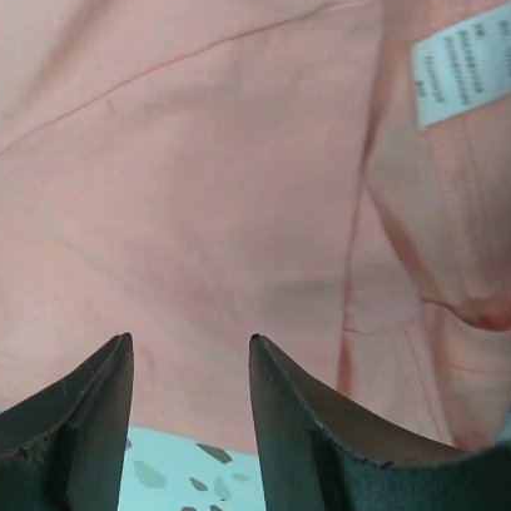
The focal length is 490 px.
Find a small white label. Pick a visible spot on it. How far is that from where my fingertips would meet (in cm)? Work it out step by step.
Where the fingertips would meet: at (189, 347), depth ≈ 14.9 cm
Small white label: at (477, 60), depth ≈ 14.8 cm
Forward = object depth − fingertip depth = 14.8 − 14.9 = -0.1 cm
Right of the fingertips ≈ 8.8 cm
Down from the fingertips ≈ -8.7 cm
Distance = √(forward² + right² + down²) = √((-0.1)² + 8.8² + (-8.7)²) = 12.4 cm
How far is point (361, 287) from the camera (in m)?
0.177
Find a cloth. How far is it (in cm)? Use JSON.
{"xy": [38, 168], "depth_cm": 21.0}
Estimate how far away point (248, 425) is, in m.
0.230
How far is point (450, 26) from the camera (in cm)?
15.1
